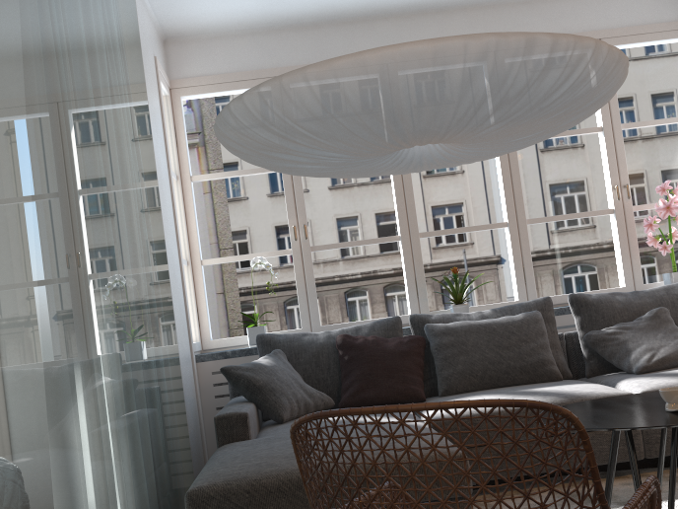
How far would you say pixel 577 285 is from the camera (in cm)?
5364

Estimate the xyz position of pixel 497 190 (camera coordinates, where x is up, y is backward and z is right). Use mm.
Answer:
(4200, -58129, 10501)

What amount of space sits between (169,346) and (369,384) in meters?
1.07

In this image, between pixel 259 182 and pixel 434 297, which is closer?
pixel 434 297

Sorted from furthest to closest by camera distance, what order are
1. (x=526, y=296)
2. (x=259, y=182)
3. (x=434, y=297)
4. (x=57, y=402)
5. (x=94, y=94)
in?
1. (x=259, y=182)
2. (x=434, y=297)
3. (x=526, y=296)
4. (x=94, y=94)
5. (x=57, y=402)

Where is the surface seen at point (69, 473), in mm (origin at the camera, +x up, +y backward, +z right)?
(-572, -2248, -703)

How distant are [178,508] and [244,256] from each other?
6.50 feet

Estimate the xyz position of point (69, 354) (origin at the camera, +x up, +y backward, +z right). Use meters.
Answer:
(-0.28, -2.41, -0.75)

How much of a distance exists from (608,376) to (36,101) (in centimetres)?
327

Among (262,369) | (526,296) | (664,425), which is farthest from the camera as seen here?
(526,296)

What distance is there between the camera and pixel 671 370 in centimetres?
433

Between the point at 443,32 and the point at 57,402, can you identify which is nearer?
the point at 57,402

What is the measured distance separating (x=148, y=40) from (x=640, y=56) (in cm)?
5293

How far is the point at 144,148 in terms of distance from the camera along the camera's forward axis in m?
4.22

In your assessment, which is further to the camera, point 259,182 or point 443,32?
point 259,182

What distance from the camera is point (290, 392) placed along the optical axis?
14.3ft

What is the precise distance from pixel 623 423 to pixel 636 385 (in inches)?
60.9

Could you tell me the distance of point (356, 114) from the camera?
264cm

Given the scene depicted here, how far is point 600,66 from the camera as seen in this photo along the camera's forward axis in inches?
107

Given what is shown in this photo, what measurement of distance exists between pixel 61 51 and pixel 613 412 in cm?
216

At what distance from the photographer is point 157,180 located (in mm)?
4497

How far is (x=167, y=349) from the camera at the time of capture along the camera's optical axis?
408cm

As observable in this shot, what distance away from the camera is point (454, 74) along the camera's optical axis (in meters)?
2.51
